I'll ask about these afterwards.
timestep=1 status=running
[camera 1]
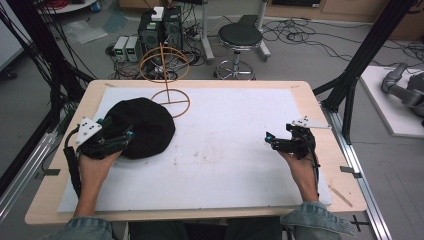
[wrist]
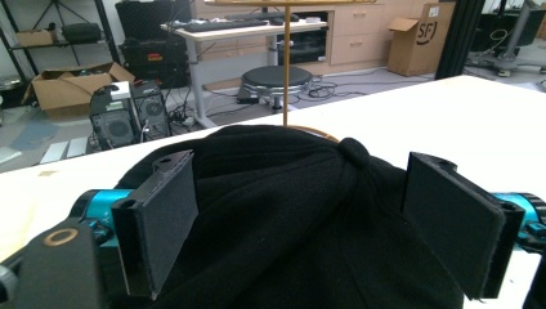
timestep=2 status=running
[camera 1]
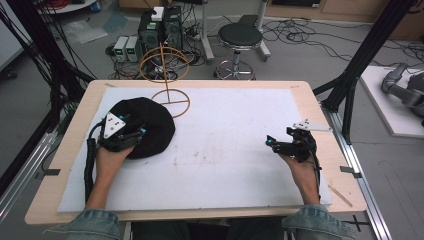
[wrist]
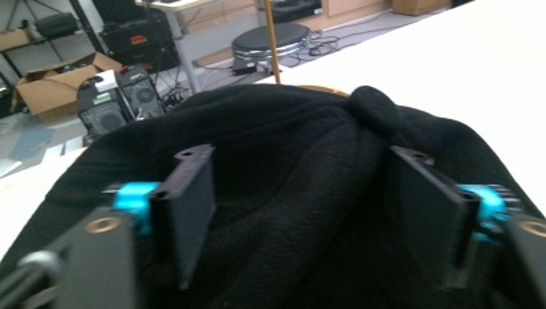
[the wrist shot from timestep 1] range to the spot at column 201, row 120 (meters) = 1.85
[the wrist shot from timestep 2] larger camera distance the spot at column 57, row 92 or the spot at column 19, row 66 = spot at column 19, row 66
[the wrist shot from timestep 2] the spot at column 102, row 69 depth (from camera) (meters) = 2.03
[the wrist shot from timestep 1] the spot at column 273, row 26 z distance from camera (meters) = 1.51
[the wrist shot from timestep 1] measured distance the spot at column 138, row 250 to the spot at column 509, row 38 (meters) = 4.15
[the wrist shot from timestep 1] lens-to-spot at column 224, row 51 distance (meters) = 1.81
